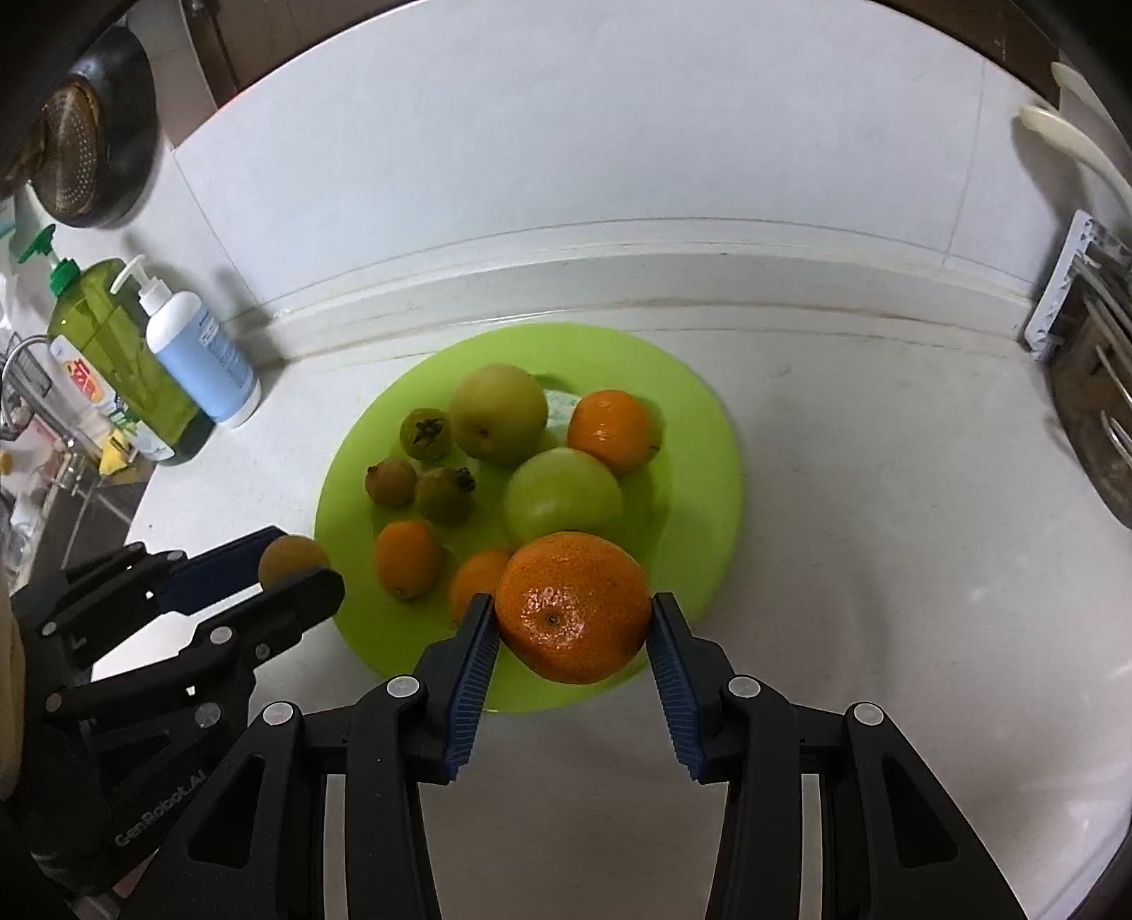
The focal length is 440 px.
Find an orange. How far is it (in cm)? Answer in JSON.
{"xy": [572, 595], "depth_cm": 10.1}
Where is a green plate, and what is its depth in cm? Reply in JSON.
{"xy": [685, 499], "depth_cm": 19.0}
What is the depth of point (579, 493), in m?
0.161
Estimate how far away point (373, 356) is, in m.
0.313
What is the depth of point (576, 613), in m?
0.100
